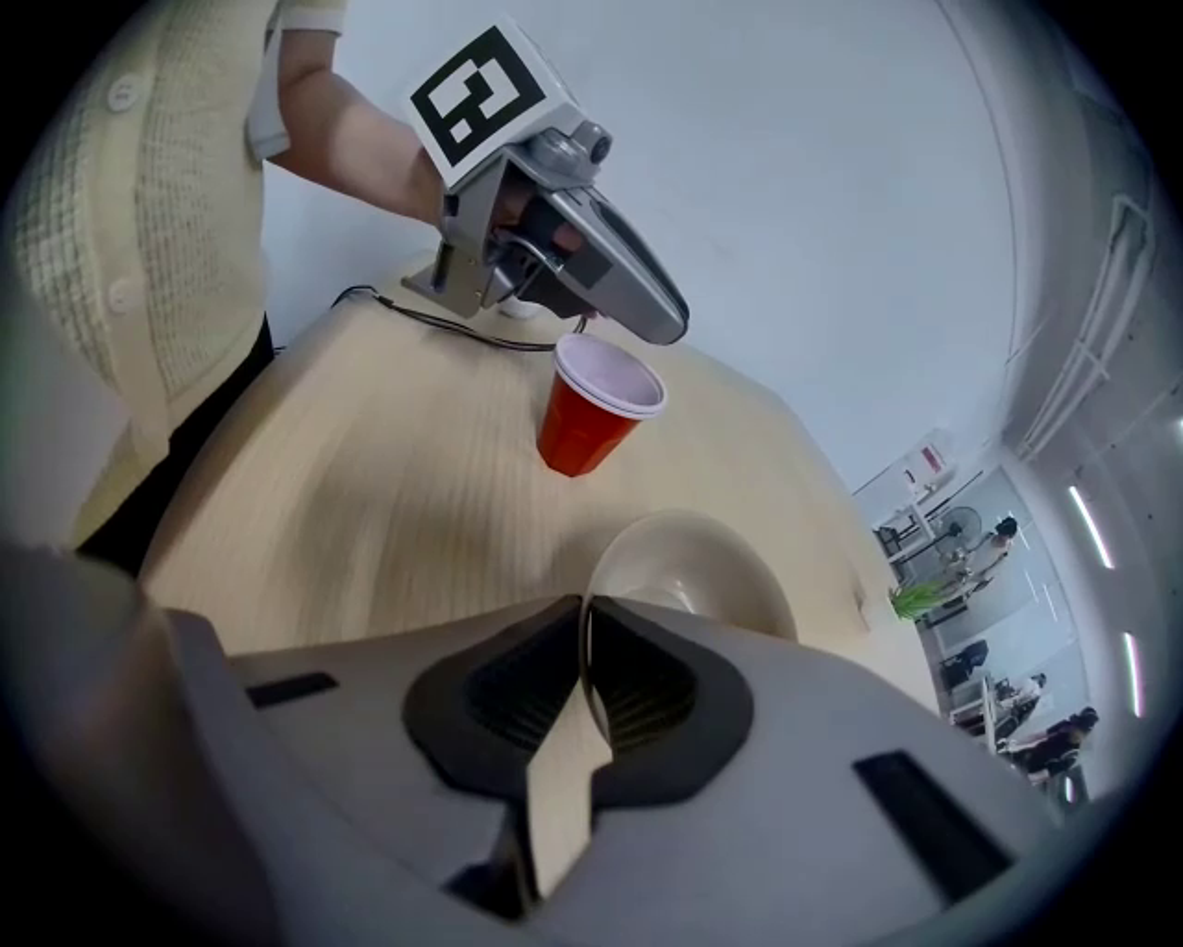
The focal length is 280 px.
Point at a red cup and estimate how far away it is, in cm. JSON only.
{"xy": [601, 393], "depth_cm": 14.0}
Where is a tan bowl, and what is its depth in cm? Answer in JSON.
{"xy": [679, 561], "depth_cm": 14.2}
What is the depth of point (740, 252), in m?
0.50
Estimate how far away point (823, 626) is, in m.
0.22
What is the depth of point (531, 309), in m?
0.33
